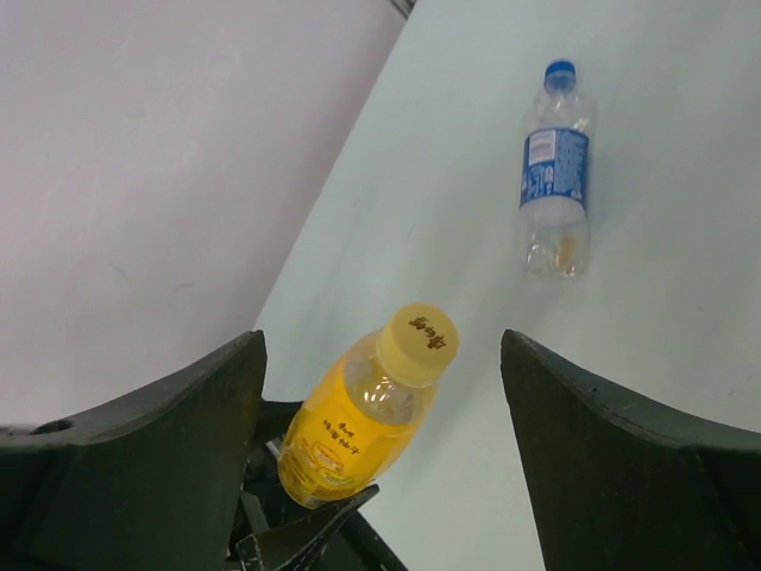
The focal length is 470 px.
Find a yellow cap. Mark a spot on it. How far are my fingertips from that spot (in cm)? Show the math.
Where the fingertips would meet: pixel (382, 341), depth ~ 14.9 cm
Yellow cap: pixel (416, 343), depth ~ 19.1 cm
Ahead = object depth - fingertip depth = 19.1 - 14.9 = 4.2 cm
Right of the fingertips ~ 1.4 cm
Down from the fingertips ~ 0.6 cm
Total distance = sqrt(ahead**2 + right**2 + down**2) = sqrt(4.2**2 + 1.4**2 + 0.6**2) = 4.5 cm
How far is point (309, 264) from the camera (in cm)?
74.2
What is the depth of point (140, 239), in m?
0.697
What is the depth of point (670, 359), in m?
0.361
